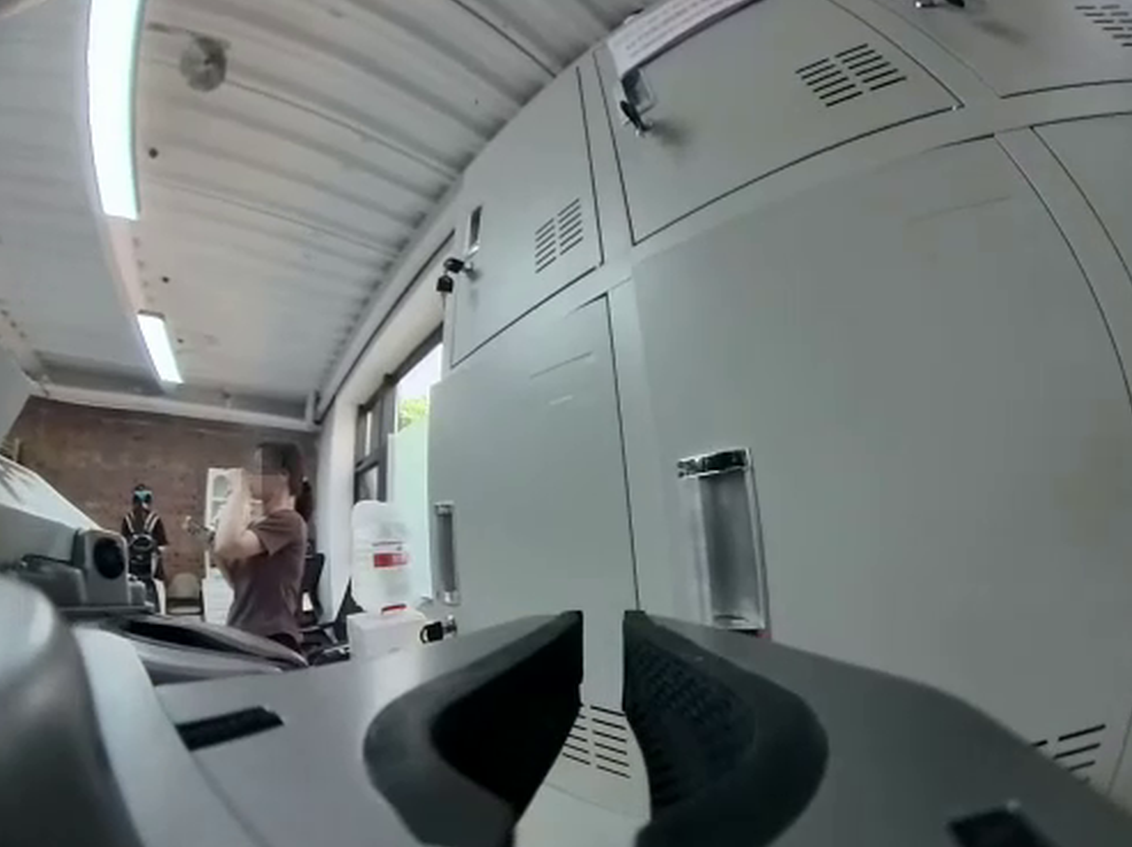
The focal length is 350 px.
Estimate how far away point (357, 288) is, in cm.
204.9
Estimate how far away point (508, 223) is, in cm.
38.5
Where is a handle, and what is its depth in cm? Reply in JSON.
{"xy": [724, 535], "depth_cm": 18.4}
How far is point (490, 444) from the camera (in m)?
0.323
